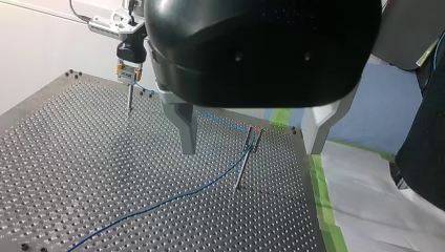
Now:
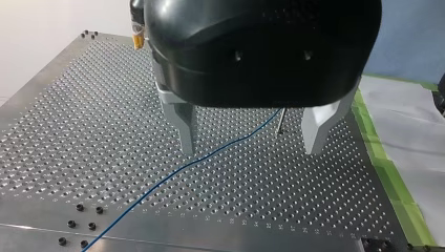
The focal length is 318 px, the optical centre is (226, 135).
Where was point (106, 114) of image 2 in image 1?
[72, 154]
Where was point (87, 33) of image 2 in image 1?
[72, 72]
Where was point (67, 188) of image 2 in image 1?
[17, 225]
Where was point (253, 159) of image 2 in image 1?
[207, 212]
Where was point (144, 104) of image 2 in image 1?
[111, 147]
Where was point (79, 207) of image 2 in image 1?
[23, 246]
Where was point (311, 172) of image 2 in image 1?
[260, 231]
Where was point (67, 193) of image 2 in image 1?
[15, 231]
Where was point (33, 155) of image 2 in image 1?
out of view
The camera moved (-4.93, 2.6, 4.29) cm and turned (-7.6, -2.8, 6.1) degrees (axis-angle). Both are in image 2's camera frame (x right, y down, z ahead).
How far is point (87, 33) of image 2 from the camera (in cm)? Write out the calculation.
In image 1: (72, 72)
Lens distortion: small
With the camera's turn undone = (72, 72) rotated by (7.6, 2.8, -6.1) degrees = (78, 45)
Shift in y = 45 − 33 = 12 px
Pixels from centre = 45 − 135 = -90 px
Depth = (focal length × move down − pixels from centre × move ahead) / shift = (318 × 2.6 − (-90) × 4.29) / 12 = (826.8 − (-386.1)) / 12 = 1212.9 / 12 = 101.1 cm
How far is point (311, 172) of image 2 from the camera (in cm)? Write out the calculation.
In image 1: (260, 231)
Lens distortion: small
With the camera's turn undone = (260, 231) rotated by (7.6, 2.8, -6.1) degrees = (282, 182)
Shift in x = 282 − 311 = -29 px
Pixels from centre = 282 − 226 = 56 px
Depth = (focal length × move right − pixels from centre × move ahead) / shift = (318 × (-4.93) − 56 × 4.29) / (-29) = (-1567.74 − 240.24) / (-29) = -1807.98 / (-29) = 62.3 cm
